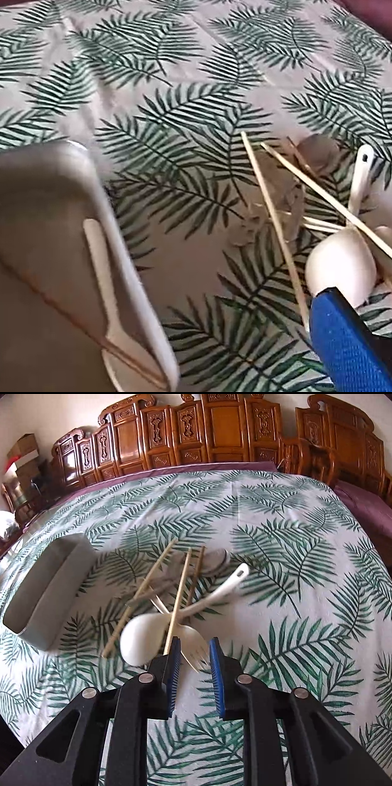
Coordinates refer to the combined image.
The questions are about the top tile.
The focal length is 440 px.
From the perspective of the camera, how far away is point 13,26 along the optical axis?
0.548m

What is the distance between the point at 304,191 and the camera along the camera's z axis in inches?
14.85

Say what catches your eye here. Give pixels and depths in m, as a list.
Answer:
- thin brown chopstick [55, 304]: 0.275 m
- white plastic spoon [113, 316]: 0.270 m
- white ceramic spoon [345, 252]: 0.307 m

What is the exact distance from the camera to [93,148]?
38.9 centimetres

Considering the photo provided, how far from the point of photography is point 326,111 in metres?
0.473

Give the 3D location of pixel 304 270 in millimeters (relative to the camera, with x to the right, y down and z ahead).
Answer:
(82, 56, 322)

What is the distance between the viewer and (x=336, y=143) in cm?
43.6

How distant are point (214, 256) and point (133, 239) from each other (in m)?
0.061

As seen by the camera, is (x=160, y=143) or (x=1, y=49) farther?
(x=1, y=49)

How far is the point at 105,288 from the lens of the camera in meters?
0.283

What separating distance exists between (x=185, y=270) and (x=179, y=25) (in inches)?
15.90

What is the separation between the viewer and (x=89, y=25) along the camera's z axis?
56.5cm

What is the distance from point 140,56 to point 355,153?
0.911 feet

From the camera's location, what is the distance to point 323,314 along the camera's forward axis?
120mm

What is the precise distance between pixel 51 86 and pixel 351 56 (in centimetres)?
41.9

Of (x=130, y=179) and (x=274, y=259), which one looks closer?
(x=274, y=259)

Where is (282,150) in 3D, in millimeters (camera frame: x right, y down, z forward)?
(85, -43, 418)

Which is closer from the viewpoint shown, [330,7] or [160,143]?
[160,143]
